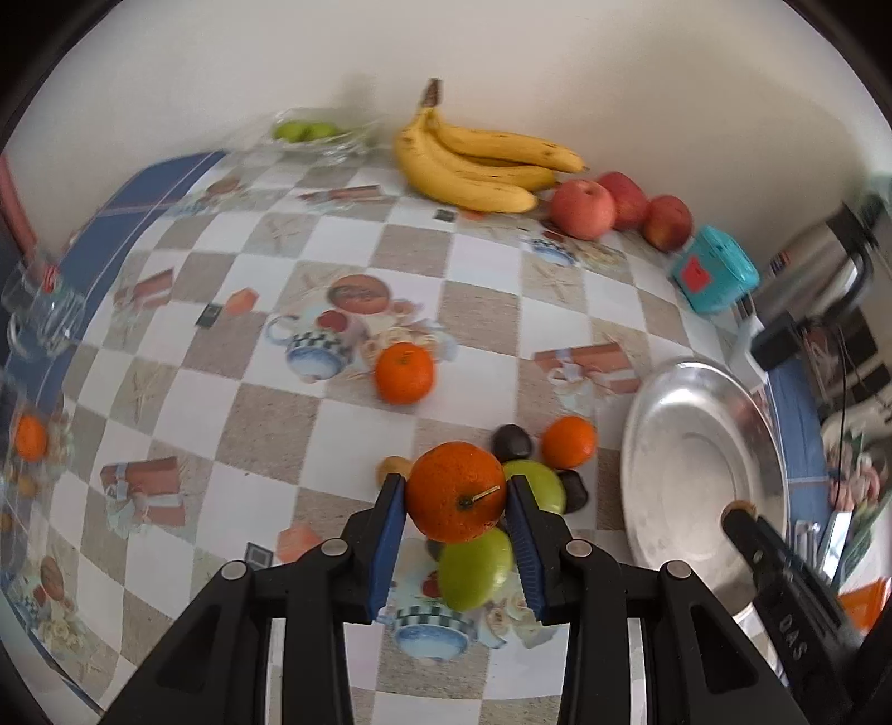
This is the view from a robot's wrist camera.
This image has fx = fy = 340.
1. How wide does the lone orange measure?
0.040 m.
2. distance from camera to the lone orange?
0.204 m.
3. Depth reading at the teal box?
0.280 m.
